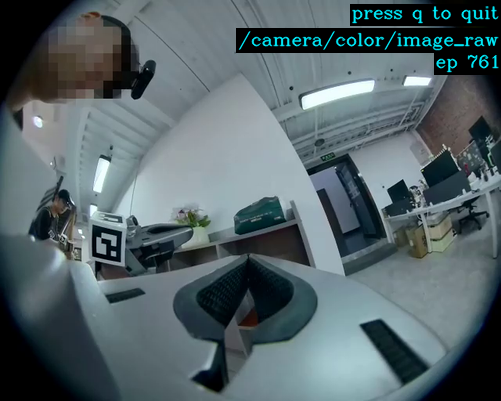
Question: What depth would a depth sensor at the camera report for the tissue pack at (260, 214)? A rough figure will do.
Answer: 34 cm.

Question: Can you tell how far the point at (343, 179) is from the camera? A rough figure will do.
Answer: 292 cm.

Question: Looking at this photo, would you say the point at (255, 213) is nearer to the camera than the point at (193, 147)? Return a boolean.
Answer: True

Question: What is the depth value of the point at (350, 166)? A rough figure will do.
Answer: 259 cm.

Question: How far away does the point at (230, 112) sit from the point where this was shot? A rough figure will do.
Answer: 75 cm.

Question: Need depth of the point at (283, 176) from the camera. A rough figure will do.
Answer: 46 cm.

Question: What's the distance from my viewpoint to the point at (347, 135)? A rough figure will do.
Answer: 217 cm.

